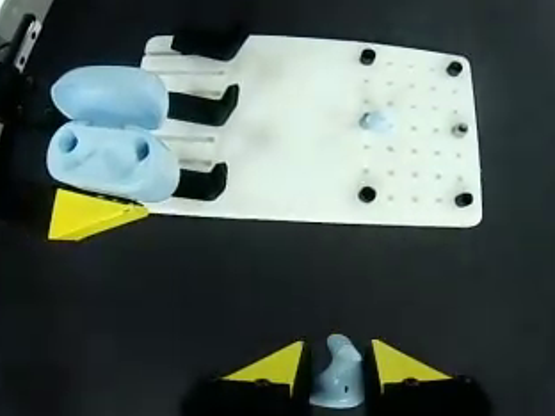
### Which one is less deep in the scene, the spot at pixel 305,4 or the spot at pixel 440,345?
The spot at pixel 440,345.

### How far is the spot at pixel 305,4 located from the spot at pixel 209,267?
About 24.9 centimetres.

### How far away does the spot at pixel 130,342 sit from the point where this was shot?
About 27.3 centimetres.

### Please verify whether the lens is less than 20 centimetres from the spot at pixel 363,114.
No.

